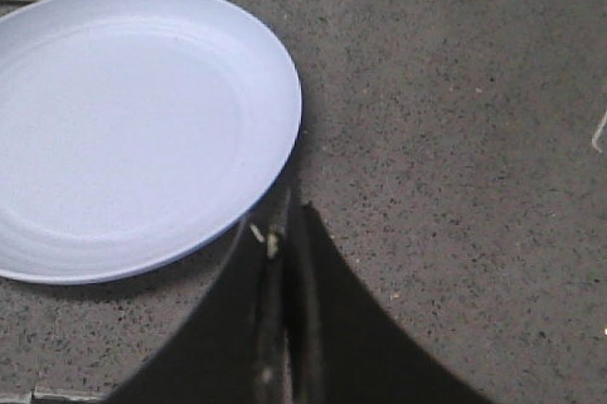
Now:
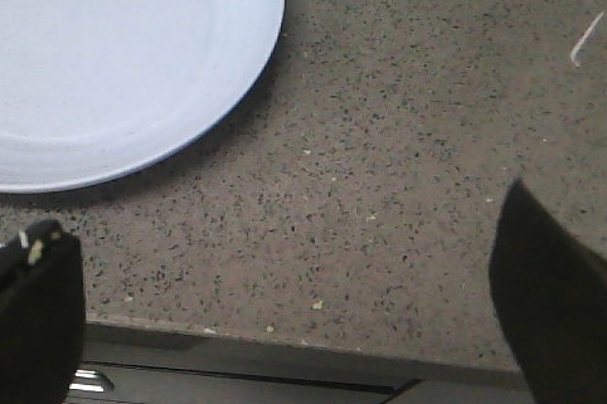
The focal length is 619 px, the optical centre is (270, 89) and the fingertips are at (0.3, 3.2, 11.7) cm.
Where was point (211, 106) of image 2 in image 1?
[241, 199]
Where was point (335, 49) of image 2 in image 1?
[351, 142]
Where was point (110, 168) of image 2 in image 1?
[152, 258]
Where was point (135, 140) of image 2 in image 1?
[174, 233]
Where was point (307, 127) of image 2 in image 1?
[330, 214]
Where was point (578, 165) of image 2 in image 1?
[588, 237]
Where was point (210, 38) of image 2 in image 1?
[238, 139]
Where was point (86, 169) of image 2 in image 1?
[131, 261]
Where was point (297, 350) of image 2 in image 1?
out of view
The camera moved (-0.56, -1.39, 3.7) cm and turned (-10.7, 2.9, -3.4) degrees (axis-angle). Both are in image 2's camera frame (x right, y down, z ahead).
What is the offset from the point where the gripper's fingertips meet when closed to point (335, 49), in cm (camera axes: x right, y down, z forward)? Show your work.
Same point in image 1: (351, 142)
Lens distortion: small
Corrected for the turn = (351, 142) rotated by (10.7, -2.9, 3.4) degrees = (319, 30)
Parallax in y = 30 - 49 = -19 px
Pixels from centre = 30 - 89 = -59 px
Depth = (focal length * move down - pixels from centre * move ahead) / parallax = (619 * (-1.39) - (-59) * 3.7) / (-19) = (-860.41 - (-218.3)) / (-19) = -642.11 / (-19) = 33.8 cm
Right of the camera = (x - centre x) * depth / focal length = (335 - 270) * 33.8 / 619 = 3.5 cm
Down from the camera = (y - centre y) * depth / focal length = (49 - 89) * 33.8 / 619 = -2.2 cm
From the fingertips = (right, down, depth) - fingertips = (3.5, -2.2, 33.8) - (0.3, 3.2, 11.7) = (3.2, -5.4, 22.1) cm
Would the fingertips close on that exact spot? no
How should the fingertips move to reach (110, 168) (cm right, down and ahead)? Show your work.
Same point in image 1: (152, 258)
Lens distortion: small
Corrected for the turn = (152, 258) rotated by (10.7, -2.9, 3.4) degrees = (117, 132)
Parallax in y = 132 - 168 = -36 px
Pixels from centre = 132 - 89 = 43 px
Depth = (focal length * move down - pixels from centre * move ahead) / parallax = (619 * (-1.39) - 43 * 3.7) / (-36) = (-860.41 - 159.1) / (-36) = -1019.51 / (-36) = 28.3 cm
Right of the camera = (x - centre x) * depth / focal length = (110 - 270) * 28.3 / 619 = -7.3 cm
Down from the camera = (y - centre y) * depth / focal length = (168 - 89) * 28.3 / 619 = 3.6 cm
From the fingertips = (right, down, depth) - fingertips = (-7.3, 3.6, 28.3) - (0.3, 3.2, 11.7) = (-7.6, 0.4, 16.6) cm
Would the fingertips close on that exact spot? no
